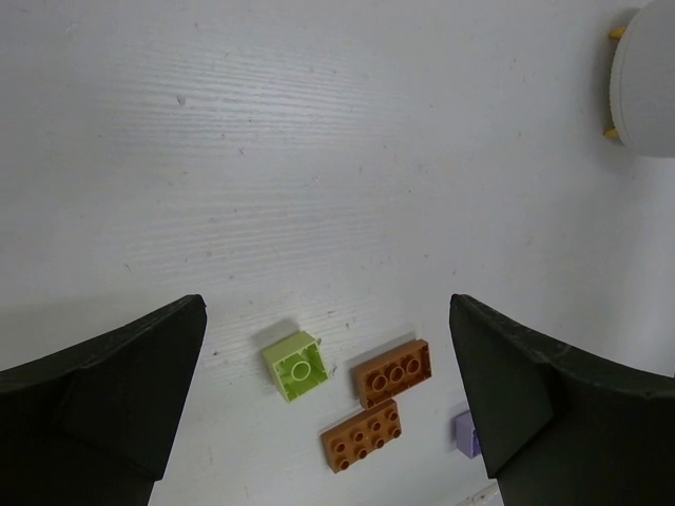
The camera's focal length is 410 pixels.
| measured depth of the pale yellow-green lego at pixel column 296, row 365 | 258 mm. |
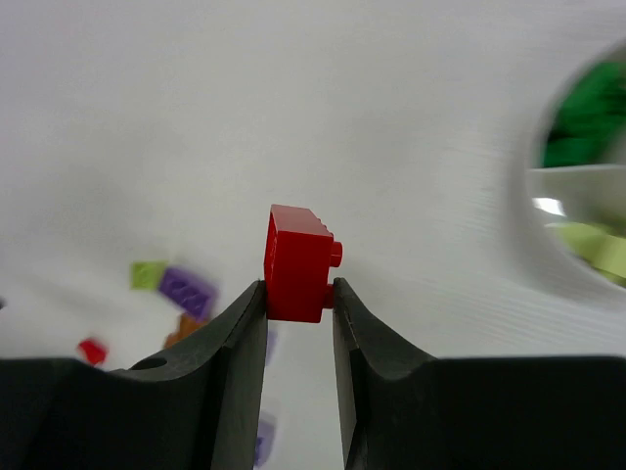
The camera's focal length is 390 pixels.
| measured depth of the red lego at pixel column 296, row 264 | 134 mm. |
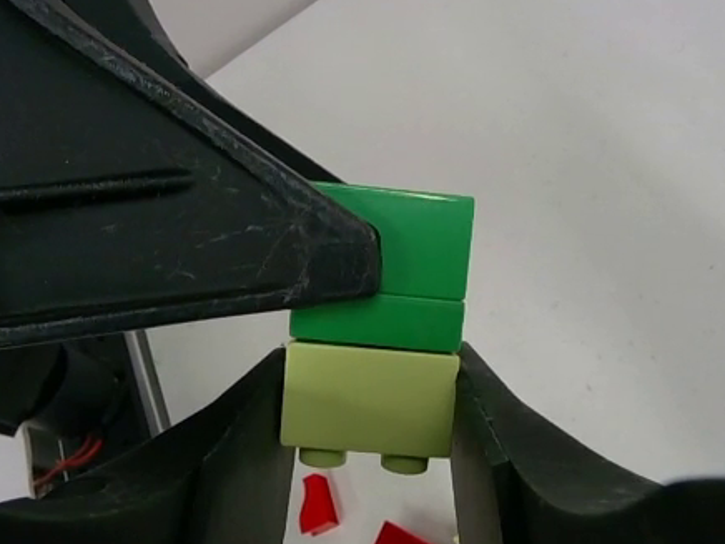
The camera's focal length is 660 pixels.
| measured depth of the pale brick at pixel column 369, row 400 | 121 mm. |
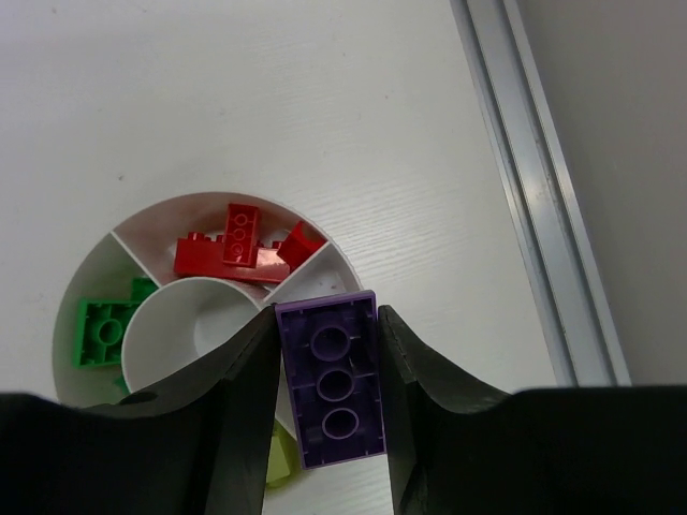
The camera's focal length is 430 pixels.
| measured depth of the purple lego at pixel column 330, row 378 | 139 mm. |
